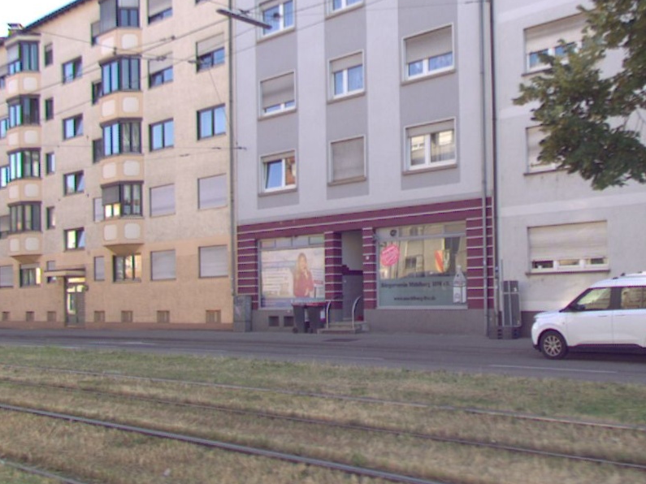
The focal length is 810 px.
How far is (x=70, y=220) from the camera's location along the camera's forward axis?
137ft

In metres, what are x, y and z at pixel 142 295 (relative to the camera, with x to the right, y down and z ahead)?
(-7.93, 2.33, 36.75)

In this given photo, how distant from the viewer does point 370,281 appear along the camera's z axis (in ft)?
88.1

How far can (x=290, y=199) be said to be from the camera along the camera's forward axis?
97.7 feet

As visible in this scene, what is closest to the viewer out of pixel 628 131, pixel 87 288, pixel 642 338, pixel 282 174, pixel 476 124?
pixel 628 131

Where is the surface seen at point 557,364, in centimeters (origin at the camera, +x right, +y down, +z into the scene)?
(496, 250, 1669)

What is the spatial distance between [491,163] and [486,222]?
5.56ft

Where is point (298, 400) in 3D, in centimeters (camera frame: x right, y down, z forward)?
(-30, 198, 1036)

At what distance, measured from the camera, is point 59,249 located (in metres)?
42.5

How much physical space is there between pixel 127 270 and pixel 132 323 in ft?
8.30

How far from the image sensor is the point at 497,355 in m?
19.9

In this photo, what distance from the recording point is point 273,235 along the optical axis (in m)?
30.4

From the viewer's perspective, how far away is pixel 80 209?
4104cm

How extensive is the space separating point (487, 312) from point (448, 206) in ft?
11.2

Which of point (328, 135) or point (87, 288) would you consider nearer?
point (328, 135)

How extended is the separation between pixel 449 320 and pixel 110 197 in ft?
63.0

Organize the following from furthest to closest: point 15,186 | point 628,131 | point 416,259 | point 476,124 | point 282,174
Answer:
point 15,186 > point 282,174 > point 416,259 > point 476,124 > point 628,131

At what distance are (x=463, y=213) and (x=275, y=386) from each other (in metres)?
13.5

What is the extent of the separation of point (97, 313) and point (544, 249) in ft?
80.7

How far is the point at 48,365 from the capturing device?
18.0 meters

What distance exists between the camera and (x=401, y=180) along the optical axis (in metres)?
25.9

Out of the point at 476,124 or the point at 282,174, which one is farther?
the point at 282,174
